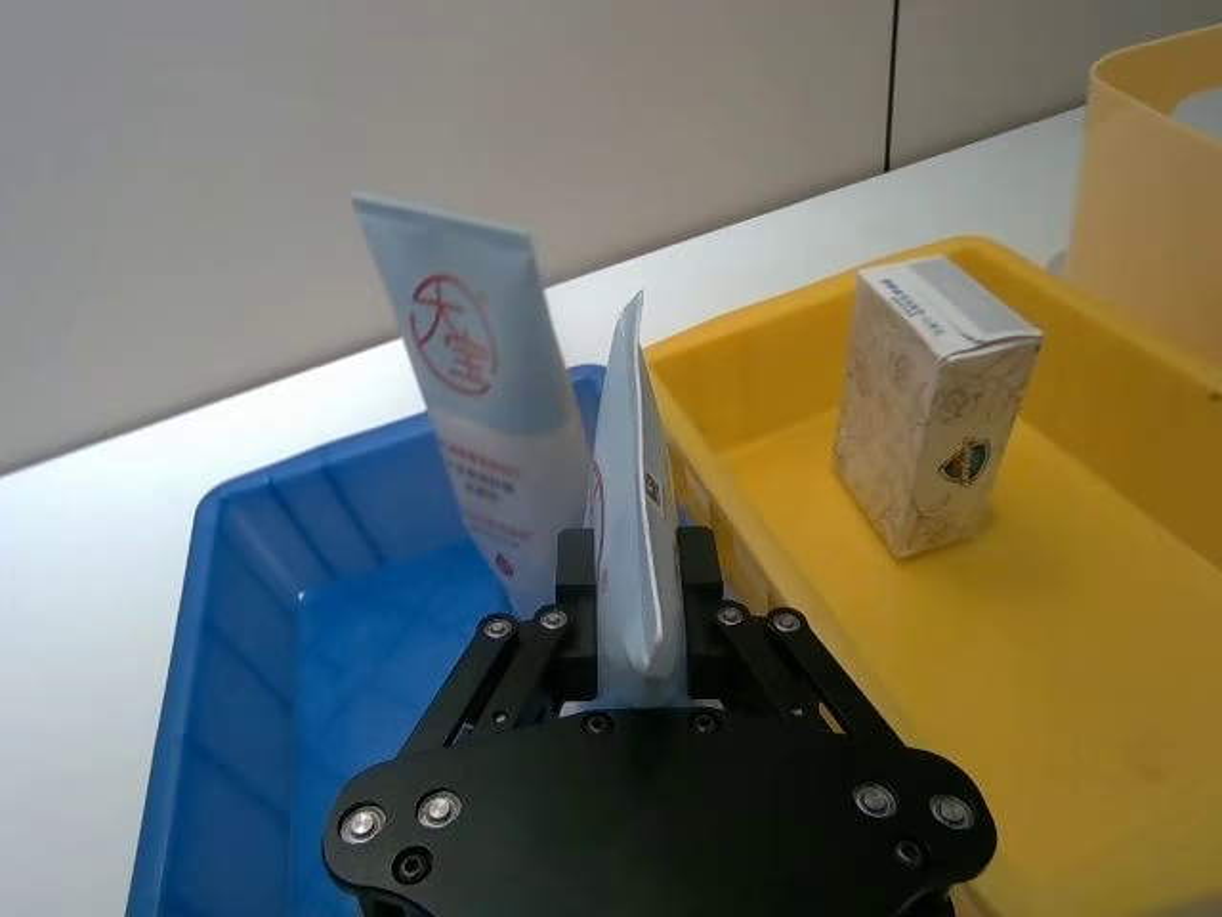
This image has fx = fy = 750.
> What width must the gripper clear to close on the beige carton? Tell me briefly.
To fit around the beige carton, the fingers should spread 64 mm.
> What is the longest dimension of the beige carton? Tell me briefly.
The estimate for the length of the beige carton is 109 mm.
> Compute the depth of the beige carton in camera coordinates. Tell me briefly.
Along the camera's viewing axis, the beige carton is 223 mm out.
